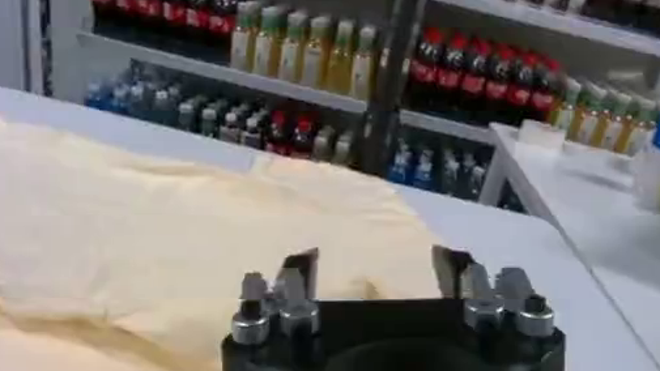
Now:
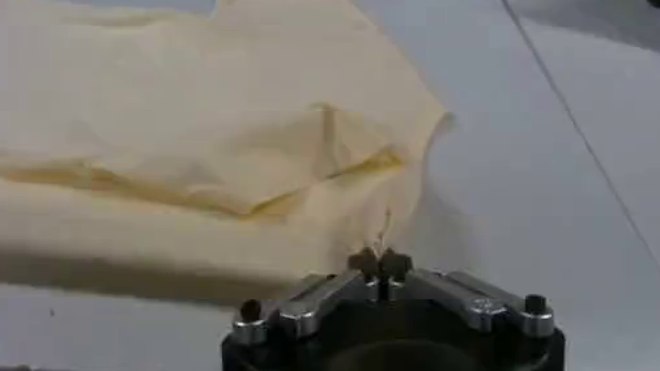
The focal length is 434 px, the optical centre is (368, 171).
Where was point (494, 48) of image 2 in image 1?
[576, 316]
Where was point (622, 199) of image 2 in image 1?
out of view
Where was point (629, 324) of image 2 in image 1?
out of view
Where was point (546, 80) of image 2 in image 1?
out of view
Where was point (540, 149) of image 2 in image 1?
out of view
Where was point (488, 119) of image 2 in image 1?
out of view
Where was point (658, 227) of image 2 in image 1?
out of view
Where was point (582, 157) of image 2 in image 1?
out of view
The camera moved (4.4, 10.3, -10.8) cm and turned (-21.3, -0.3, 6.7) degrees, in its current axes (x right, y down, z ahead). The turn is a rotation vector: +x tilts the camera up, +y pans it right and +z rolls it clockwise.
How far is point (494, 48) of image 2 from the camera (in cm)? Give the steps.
Same point in image 1: (576, 316)
Lens distortion: small
Without the rotation = (576, 316) rotated by (21.3, 0.3, -6.7) degrees = (576, 126)
Disparity in x = 576 - 494 = 82 px
Pixels from centre = 576 - 368 = 208 px
Depth = (focal length × move right - pixels from centre × move ahead) / disparity = (434 × 4.4 - 208 × (-10.8)) / 82 = (1909.6 - (-2246.4)) / 82 = 4156 / 82 = 50.7 cm
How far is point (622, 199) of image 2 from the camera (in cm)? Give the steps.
Same point in image 1: out of view, so can't triangulate
Estimated depth ≈ 33.3 cm
